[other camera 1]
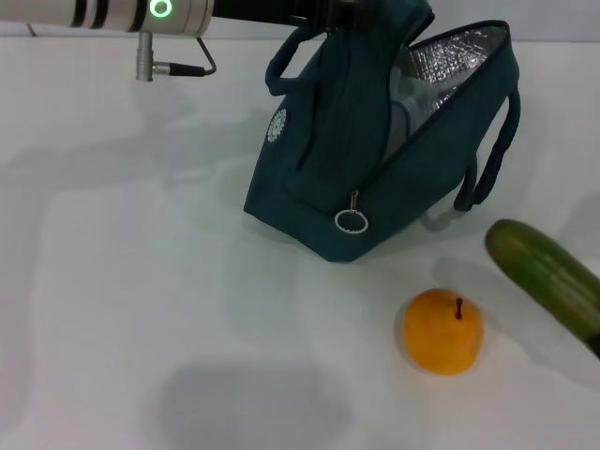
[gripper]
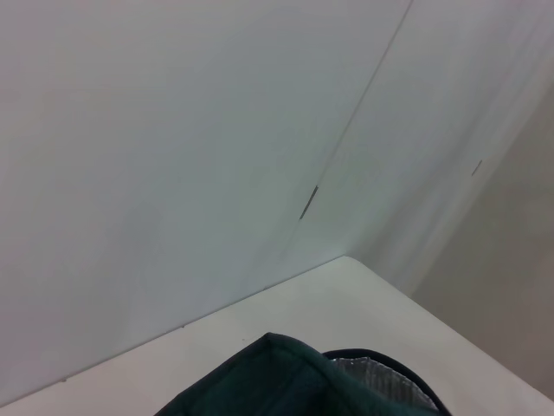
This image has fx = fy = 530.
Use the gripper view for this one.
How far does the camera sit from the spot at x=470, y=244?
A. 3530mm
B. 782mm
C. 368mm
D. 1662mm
D
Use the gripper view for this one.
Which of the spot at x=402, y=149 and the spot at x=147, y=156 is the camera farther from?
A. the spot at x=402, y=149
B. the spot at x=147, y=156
A
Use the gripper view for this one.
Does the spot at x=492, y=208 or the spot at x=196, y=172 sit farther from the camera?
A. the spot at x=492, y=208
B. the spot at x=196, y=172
A
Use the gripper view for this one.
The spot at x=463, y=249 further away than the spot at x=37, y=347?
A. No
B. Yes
B
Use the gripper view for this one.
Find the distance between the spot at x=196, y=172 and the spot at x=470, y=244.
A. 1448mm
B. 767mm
A
